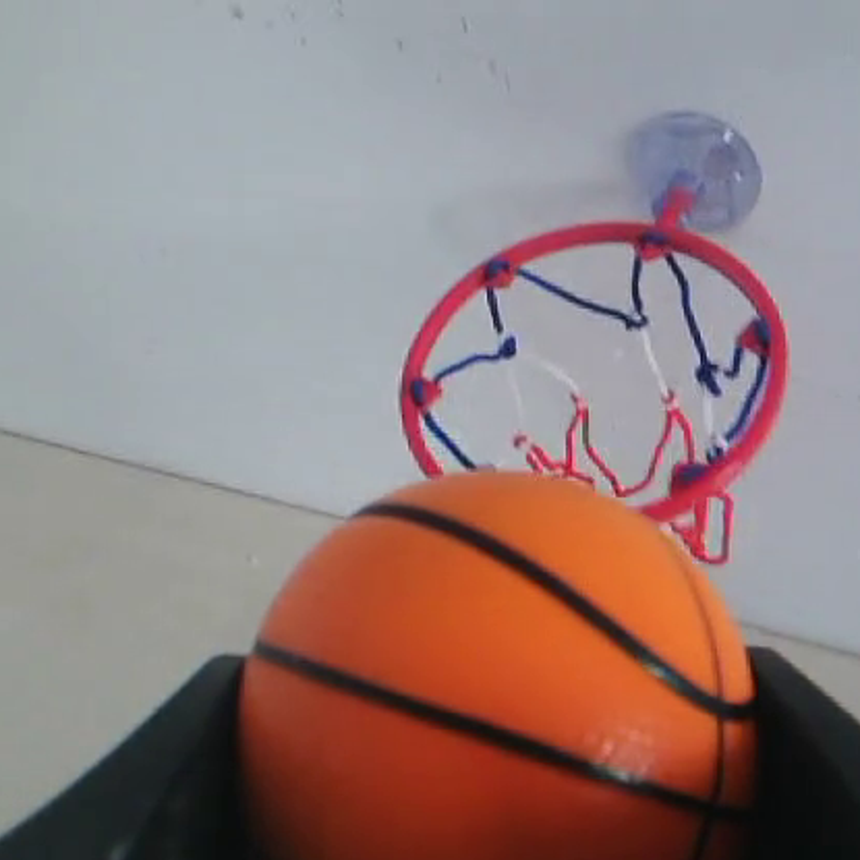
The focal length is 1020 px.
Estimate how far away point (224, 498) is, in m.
0.57
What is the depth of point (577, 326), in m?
0.34
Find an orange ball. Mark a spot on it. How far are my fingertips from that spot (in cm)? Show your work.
Where the fingertips would meet: pixel (485, 727), depth ≈ 12.0 cm
Orange ball: pixel (500, 730), depth ≈ 8.9 cm
Forward = object depth − fingertip depth = 8.9 − 12.0 = -3.1 cm
Right of the fingertips ≈ 0.1 cm
Down from the fingertips ≈ -0.8 cm
Straight-line distance = √(forward² + right² + down²) = √((-3.1)² + 0.1² + (-0.8)²) = 3.2 cm
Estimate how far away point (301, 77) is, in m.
0.33
